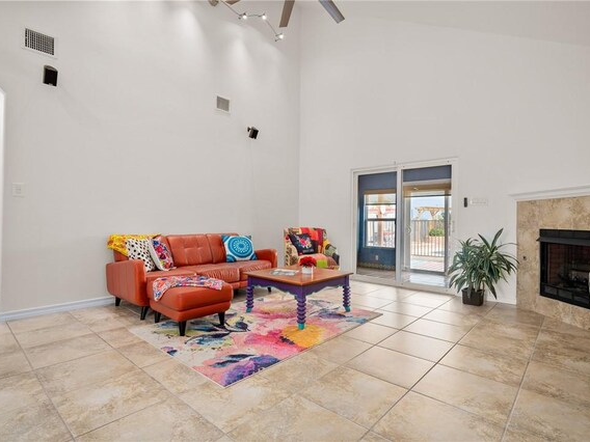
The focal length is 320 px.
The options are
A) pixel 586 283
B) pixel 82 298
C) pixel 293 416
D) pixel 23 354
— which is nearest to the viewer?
pixel 293 416

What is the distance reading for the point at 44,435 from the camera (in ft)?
5.52

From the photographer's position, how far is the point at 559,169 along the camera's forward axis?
154 inches

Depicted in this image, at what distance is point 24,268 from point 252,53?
4.95m

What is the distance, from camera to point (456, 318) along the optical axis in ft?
12.1

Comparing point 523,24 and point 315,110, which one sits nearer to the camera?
point 523,24

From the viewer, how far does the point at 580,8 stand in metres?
3.13

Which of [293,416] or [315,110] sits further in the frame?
[315,110]

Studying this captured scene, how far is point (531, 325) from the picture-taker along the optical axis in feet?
11.2

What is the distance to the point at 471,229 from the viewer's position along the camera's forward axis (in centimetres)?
472

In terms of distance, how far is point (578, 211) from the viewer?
136 inches

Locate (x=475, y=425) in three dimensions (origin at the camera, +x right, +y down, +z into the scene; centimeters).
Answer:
(98, 111, 173)

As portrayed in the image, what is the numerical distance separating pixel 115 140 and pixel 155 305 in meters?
2.40

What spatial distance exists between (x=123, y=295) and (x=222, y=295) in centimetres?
140

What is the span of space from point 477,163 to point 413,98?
1.54 metres

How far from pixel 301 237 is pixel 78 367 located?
12.3 ft

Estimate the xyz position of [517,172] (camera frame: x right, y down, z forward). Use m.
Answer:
(3.00, -0.65, 4.27)

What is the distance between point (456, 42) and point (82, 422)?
19.9 feet

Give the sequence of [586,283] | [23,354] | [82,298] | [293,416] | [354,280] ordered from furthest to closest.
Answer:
[354,280], [82,298], [586,283], [23,354], [293,416]

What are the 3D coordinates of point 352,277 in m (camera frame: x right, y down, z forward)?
(1.11, 1.08, 6.17)

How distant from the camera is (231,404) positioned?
6.38 ft

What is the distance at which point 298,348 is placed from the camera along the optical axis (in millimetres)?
2780

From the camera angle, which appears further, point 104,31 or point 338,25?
point 338,25
